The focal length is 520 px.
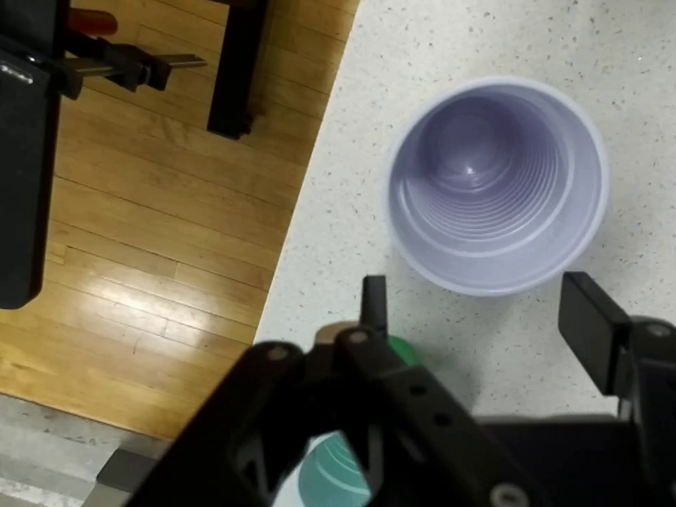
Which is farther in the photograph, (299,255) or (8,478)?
(8,478)

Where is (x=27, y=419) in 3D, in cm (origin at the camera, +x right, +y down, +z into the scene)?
(-83.7, 45.0, 147.5)

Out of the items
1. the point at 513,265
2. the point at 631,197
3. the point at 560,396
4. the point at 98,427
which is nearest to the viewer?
the point at 513,265

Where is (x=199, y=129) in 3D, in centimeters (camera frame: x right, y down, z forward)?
(-30.3, -27.3, 116.9)

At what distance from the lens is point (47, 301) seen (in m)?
1.35

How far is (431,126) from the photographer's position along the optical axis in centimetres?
31.2

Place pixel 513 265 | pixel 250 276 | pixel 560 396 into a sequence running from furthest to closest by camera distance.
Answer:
1. pixel 250 276
2. pixel 560 396
3. pixel 513 265

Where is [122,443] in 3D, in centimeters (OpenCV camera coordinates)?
(-59.3, 52.6, 148.4)

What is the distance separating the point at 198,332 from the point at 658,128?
1.22 metres

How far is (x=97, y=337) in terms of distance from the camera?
1.38 metres

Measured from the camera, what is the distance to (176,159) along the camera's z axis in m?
1.20

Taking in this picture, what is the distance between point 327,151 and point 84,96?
1.03 metres

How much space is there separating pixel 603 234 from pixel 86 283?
4.184 ft

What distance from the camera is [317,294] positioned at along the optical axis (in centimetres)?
37.6

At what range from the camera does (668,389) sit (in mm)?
90

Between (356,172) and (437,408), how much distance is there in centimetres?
26.5

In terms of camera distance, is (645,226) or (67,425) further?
(67,425)

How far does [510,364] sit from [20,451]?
5.227 ft

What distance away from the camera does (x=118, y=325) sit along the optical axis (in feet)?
4.47

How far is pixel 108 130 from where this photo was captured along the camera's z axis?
46.86 inches

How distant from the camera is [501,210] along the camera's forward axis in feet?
0.98

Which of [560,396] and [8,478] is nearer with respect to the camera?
[560,396]

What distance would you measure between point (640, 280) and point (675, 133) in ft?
0.33
